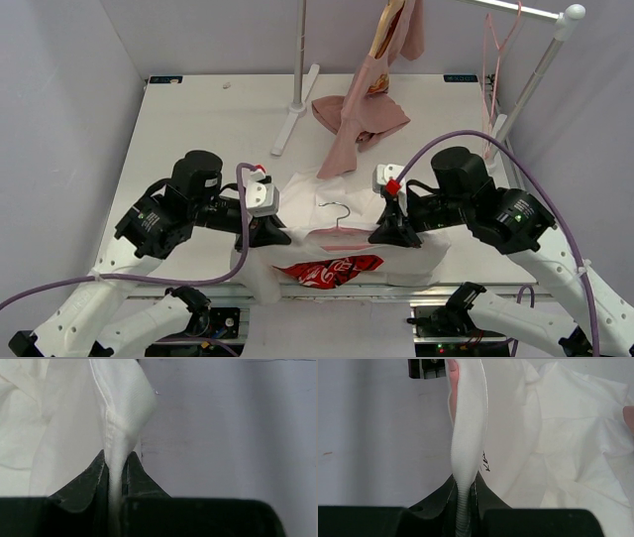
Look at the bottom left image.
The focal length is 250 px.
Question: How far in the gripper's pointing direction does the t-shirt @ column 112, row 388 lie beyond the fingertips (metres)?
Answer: 0.011 m

